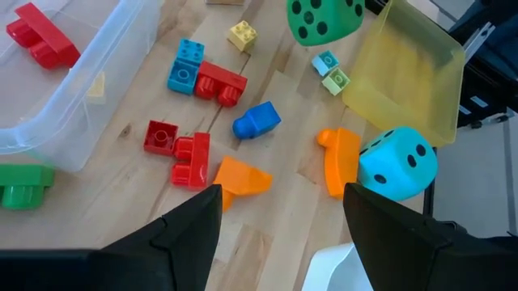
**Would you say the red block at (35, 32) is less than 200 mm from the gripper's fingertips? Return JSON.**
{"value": false}

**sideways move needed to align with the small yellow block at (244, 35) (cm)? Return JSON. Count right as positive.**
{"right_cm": -3.7}

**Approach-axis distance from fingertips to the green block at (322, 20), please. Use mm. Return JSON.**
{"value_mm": 282}

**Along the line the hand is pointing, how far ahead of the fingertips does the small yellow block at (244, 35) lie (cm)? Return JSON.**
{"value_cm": 32.2}

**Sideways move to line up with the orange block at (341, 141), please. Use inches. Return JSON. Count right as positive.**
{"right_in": 4.0}

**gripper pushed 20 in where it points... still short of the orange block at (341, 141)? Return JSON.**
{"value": false}

